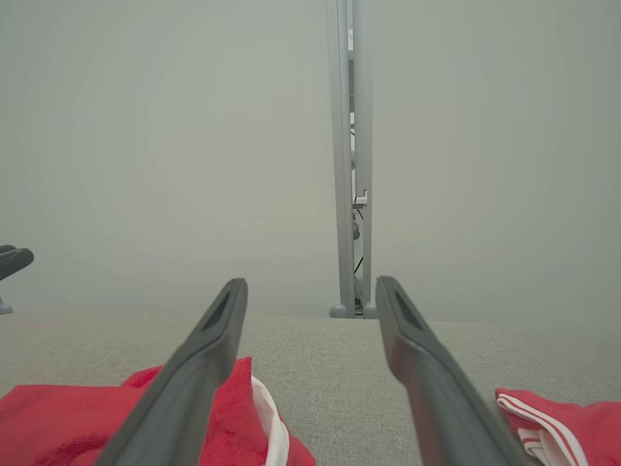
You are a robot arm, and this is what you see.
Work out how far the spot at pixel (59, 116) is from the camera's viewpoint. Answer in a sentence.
In camera coordinates, the spot at pixel (59, 116) has a depth of 694 millimetres.
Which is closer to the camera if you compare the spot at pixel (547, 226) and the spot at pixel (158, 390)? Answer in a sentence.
Depth-wise, of the spot at pixel (547, 226) and the spot at pixel (158, 390), the nearer is the spot at pixel (158, 390).
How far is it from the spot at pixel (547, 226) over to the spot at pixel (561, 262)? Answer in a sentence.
The Euclidean distance from the spot at pixel (547, 226) to the spot at pixel (561, 262) measures 85 millimetres.
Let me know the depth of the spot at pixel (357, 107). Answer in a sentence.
Looking through the camera, the spot at pixel (357, 107) is about 626 millimetres away.
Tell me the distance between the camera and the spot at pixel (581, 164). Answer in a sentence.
The spot at pixel (581, 164) is at a depth of 583 millimetres.
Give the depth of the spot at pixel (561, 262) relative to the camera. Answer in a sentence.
The picture puts the spot at pixel (561, 262) at a depth of 631 millimetres.
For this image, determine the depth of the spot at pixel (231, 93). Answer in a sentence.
The distance between the camera and the spot at pixel (231, 93) comes out to 643 millimetres.
